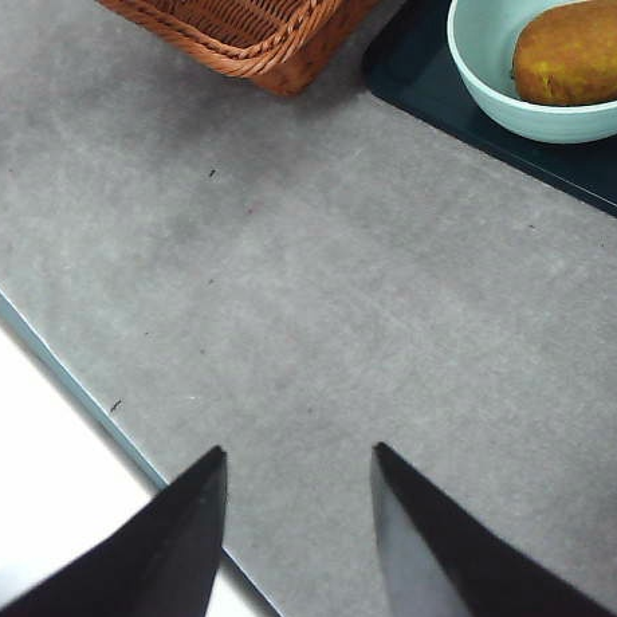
- Tell me if the golden-brown fruit at (586, 50) is on the right or left side of the gripper as shown in the photo. Return JSON.
- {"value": "right"}
- Will moving the gripper forward by 40 cm overshoot the golden-brown fruit at (586, 50) at the fingertips? Return JSON.
- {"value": true}
- Give the horizontal direction the teal bowl at (554, 125) has to move in to be centred in the image. Return JSON.
- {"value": "left"}
